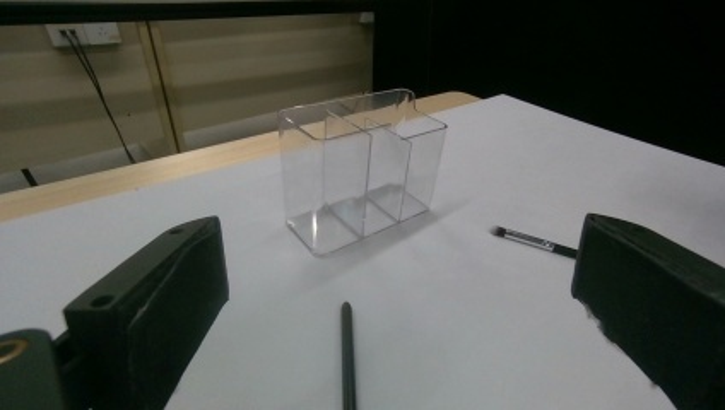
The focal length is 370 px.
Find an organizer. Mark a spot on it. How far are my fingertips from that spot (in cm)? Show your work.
Where the fingertips would meet: at (394, 229), depth: about 11.4 cm
Organizer: at (361, 144), depth: about 25.5 cm
Forward = object depth - fingertip depth = 25.5 - 11.4 = 14.1 cm
Right of the fingertips: about -1.1 cm
Down from the fingertips: about -4.9 cm
Distance = sqrt(forward^2 + right^2 + down^2) = sqrt(14.1^2 + (-1.1)^2 + (-4.9)^2) = 15.0 cm
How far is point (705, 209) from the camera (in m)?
0.386
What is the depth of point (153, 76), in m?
1.272
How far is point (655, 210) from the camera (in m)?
0.380
